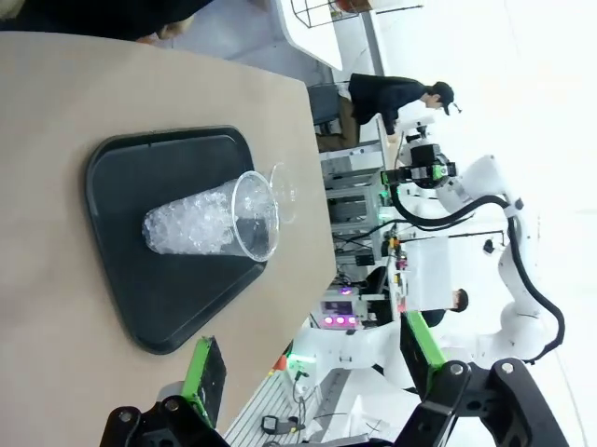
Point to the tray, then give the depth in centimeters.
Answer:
(121, 178), 34.0 centimeters

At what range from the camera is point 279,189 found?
0.70 m

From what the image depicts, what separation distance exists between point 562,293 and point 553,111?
2461mm

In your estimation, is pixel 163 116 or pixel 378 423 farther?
pixel 378 423

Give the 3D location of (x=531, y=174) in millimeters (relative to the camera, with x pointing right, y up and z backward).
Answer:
(2771, 828, -3451)

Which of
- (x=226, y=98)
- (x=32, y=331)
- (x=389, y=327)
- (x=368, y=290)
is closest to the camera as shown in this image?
(x=32, y=331)

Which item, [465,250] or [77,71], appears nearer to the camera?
[77,71]

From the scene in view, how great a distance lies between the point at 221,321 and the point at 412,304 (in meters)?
2.34

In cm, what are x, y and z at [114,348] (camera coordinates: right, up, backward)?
(-21.4, -12.0, -32.0)

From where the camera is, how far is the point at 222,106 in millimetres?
523

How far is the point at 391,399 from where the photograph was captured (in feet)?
10.83

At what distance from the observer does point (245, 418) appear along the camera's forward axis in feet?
2.41

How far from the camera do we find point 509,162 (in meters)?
3.53

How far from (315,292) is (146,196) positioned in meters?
0.58

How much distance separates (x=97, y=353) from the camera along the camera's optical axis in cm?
29.8

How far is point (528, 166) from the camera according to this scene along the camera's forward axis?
343.2 cm

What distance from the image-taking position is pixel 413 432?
0.07m

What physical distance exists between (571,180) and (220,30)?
414.6cm

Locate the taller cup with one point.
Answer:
(201, 223)
